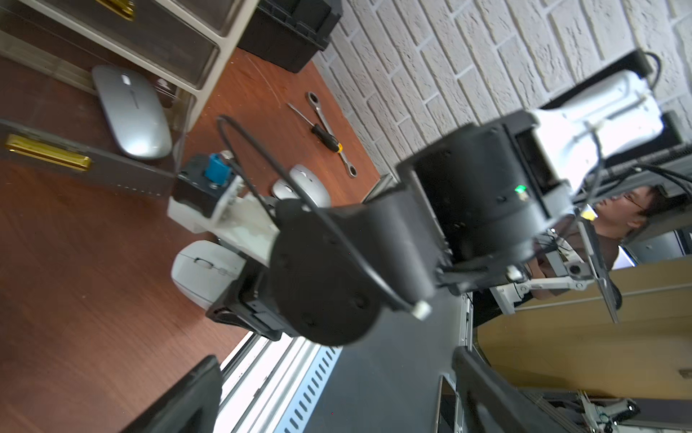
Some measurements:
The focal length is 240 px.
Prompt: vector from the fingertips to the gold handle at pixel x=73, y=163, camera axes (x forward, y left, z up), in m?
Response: (0.119, 0.237, 0.100)

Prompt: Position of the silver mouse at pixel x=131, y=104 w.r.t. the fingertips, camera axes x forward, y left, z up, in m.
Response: (0.177, 0.236, 0.175)

